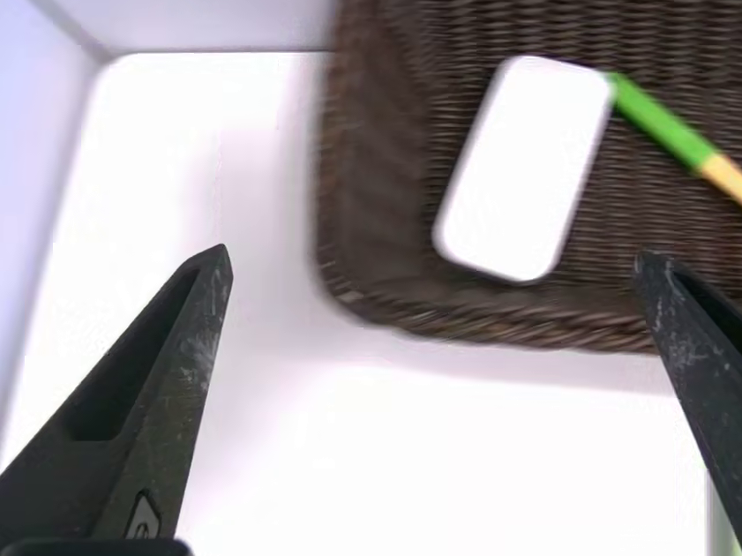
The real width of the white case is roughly 6.5 cm.
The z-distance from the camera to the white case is 29.4 cm.
